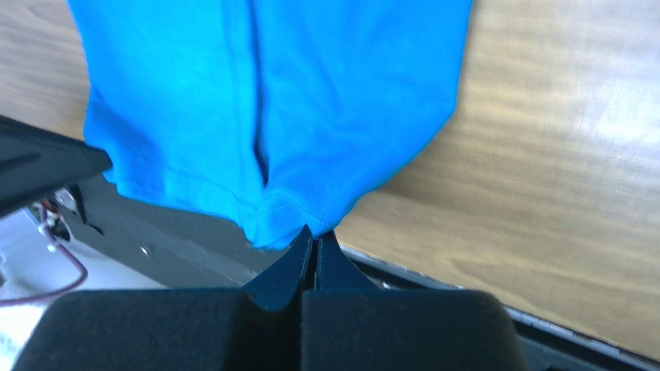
Prompt: Guess how far the surface at 193,36 is from the lens. In inches, please.
Response: 6.9 inches or so.

Prompt: what is distance of the surface at 21,194 to the camera
In inches, please.
Response: Roughly 7.7 inches.

Prompt: I'd like the distance from the camera to the surface at 595,185. In inches, please.
Response: Estimated at 5.2 inches.

Prompt: what is distance of the surface at 572,51 to the camera
In inches, please.
Response: About 4.5 inches from the camera.

Prompt: Which one's further back, the surface at 231,99 or the surface at 195,186?
Response: My answer is the surface at 195,186.

Prompt: What is the distance between the surface at 21,194 and the surface at 195,186, measured point to point in inches?
Response: Roughly 3.8 inches.

Prompt: Is the surface at 291,229 less than 10 inches away from where the picture was taken?
Response: yep

Prompt: how far apart the surface at 572,51 and the surface at 231,99
In inches, please.
Response: About 6.1 inches, straight-line.

